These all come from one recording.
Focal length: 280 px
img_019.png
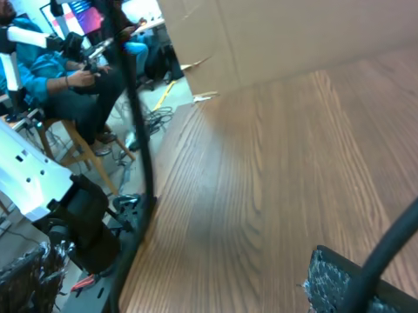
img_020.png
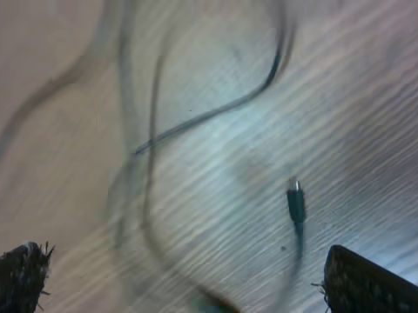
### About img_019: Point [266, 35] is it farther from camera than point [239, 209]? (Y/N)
Y.

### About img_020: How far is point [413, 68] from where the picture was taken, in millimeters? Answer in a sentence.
The camera is 197 millimeters from point [413, 68].

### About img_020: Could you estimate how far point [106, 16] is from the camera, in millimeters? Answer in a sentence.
That's 256 millimeters.

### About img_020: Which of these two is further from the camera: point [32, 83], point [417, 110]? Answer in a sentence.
Point [32, 83] is deeper.

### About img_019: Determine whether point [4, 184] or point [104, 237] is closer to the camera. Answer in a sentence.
Point [4, 184] sits closer.

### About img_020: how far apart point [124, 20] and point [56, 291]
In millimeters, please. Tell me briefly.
Around 299 millimeters.

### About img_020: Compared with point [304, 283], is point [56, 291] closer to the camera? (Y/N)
N.

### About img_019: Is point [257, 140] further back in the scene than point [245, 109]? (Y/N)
N.

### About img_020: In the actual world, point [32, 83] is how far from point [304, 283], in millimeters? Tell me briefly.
Estimated: 325 millimeters.

